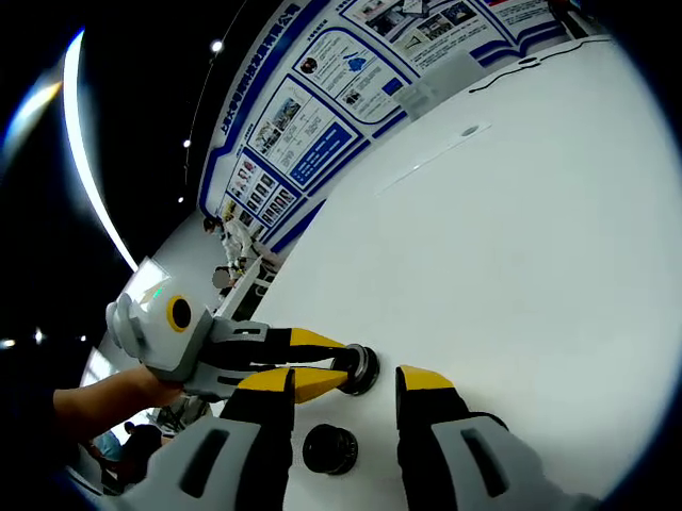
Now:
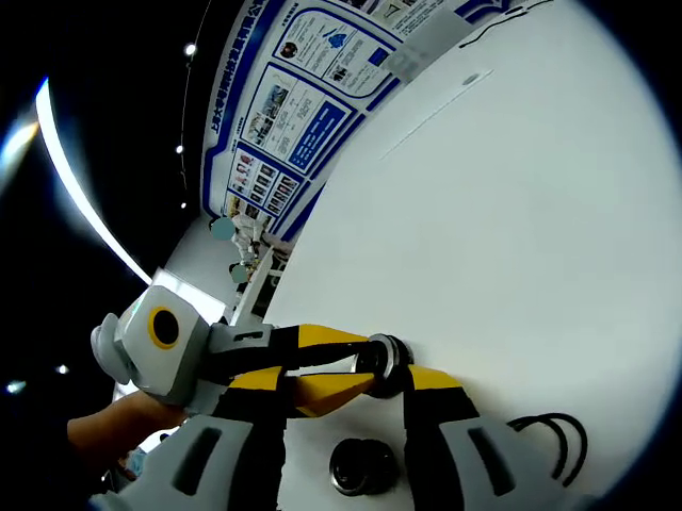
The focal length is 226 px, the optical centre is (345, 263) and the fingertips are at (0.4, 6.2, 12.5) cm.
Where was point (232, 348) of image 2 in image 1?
[232, 339]
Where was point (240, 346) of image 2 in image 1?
[239, 338]
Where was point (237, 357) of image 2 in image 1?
[235, 347]
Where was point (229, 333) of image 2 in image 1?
[230, 327]
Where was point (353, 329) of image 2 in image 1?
[334, 338]
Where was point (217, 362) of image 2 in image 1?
[218, 349]
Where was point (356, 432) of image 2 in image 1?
[328, 420]
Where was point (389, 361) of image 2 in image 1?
[360, 364]
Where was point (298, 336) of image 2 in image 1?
[290, 337]
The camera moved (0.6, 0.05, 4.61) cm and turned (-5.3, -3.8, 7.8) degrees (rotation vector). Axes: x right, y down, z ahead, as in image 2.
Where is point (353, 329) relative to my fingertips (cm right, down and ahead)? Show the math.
Match in image 1: (334, 338)
Lens distortion: too large to triangulate
Estimated depth ~ 21.0 cm
Right of the camera ~ 0.8 cm
Down from the camera ~ 6.3 cm
Offset = (right, down, depth) - fingertips = (0.8, 6.3, 21.0) - (0.4, 6.2, 12.5) = (0.4, 0.1, 8.5) cm
If I closed now, would that point be between the fingertips? no
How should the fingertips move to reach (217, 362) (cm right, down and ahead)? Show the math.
Match in image 1: (218, 349)
Lens distortion: too large to triangulate
Estimated depth ~ 14.2 cm
Right of the camera ~ -9.8 cm
Down from the camera ~ 7.7 cm
Offset = (right, down, depth) - fingertips = (-9.8, 7.7, 14.2) - (0.4, 6.2, 12.5) = (-10.2, 1.5, 1.7) cm
If I closed now, would that point be between the fingertips? no
